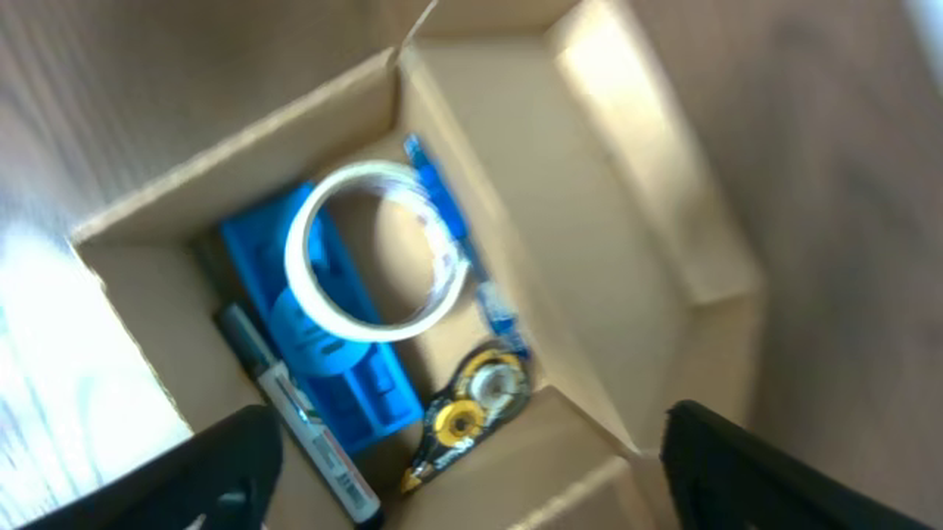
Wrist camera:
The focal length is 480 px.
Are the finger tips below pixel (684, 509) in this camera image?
no

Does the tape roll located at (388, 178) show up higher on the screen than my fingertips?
yes

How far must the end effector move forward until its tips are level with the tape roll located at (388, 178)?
17.2 cm

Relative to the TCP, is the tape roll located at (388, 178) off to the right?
no

